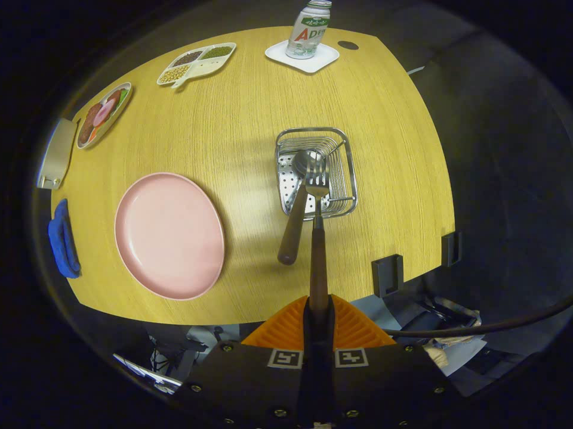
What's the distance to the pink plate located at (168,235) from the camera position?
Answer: 0.260m.
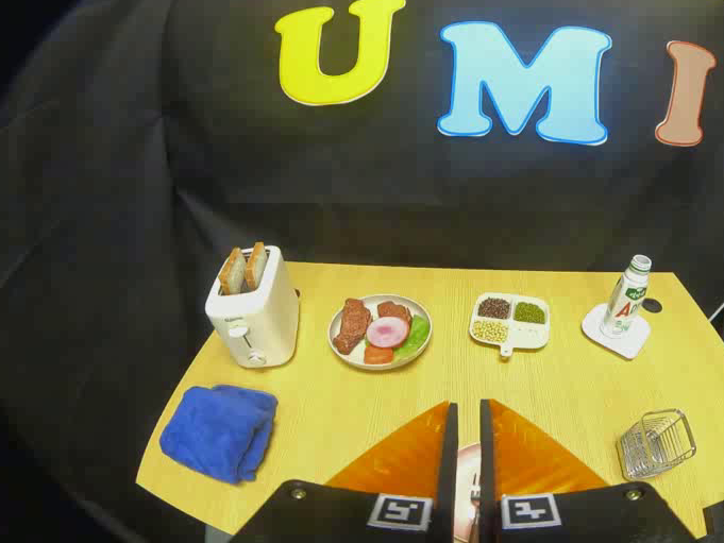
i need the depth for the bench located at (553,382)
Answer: 0.493m.
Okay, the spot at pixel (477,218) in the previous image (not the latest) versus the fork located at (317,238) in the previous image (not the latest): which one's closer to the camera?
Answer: The fork located at (317,238) in the previous image (not the latest).
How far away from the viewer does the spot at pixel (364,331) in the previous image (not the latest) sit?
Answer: 0.079m.
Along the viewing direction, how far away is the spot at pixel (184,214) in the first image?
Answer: 0.260m.
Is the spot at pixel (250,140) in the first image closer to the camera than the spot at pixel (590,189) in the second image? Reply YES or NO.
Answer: YES.
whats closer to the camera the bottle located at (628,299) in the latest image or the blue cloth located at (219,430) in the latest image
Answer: The blue cloth.
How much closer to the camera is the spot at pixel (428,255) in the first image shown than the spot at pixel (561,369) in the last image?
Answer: 0.217m.
